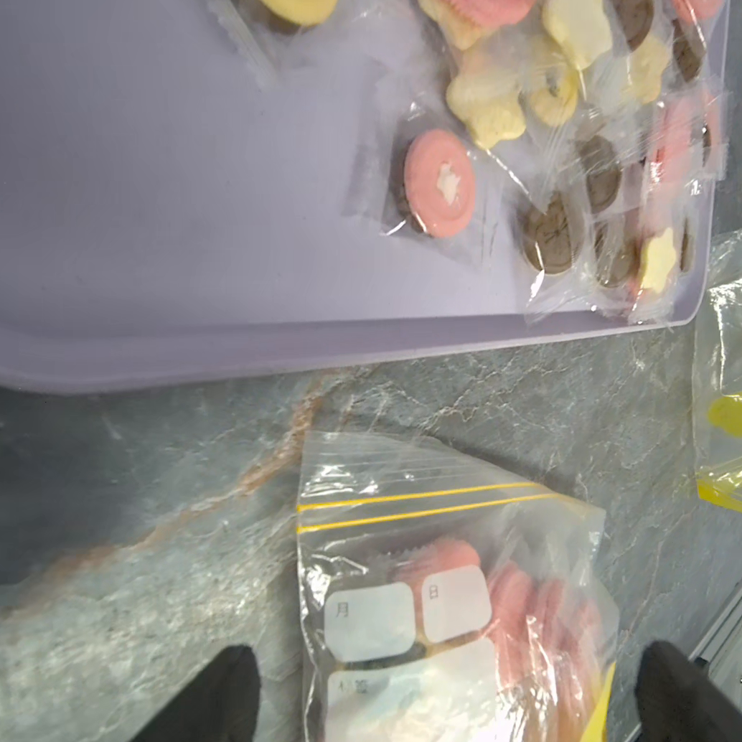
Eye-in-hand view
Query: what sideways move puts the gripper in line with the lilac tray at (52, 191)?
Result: It comes to 7.6 centimetres left.
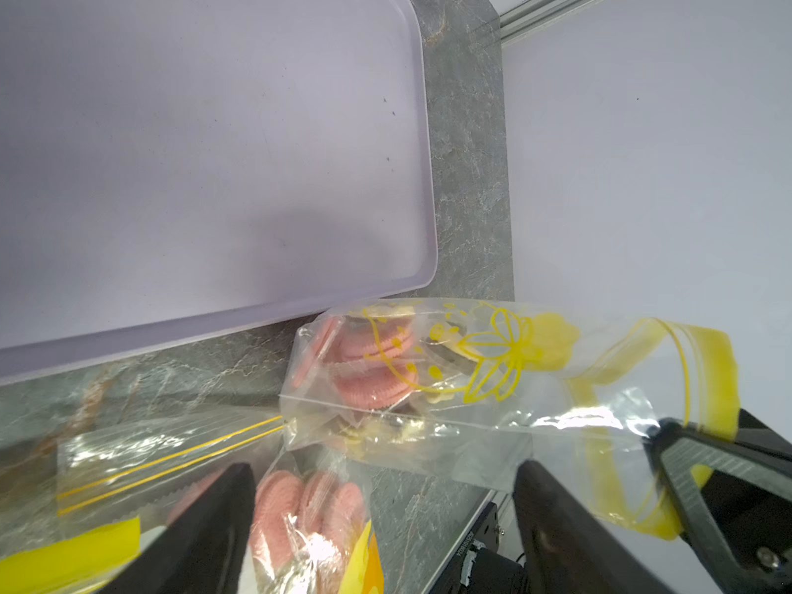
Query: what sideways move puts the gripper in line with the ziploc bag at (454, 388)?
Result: It comes to 3.6 centimetres right.
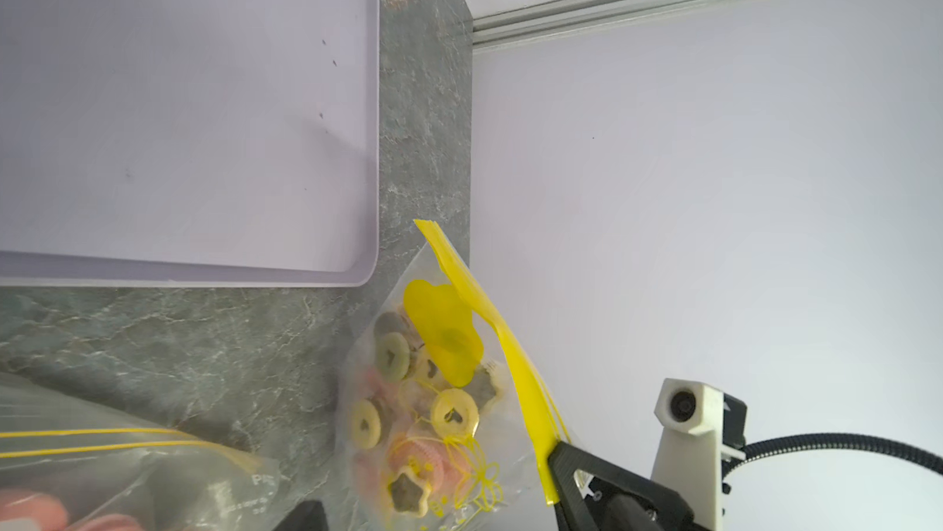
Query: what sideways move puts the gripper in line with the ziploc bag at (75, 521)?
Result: It comes to 13.8 centimetres left.
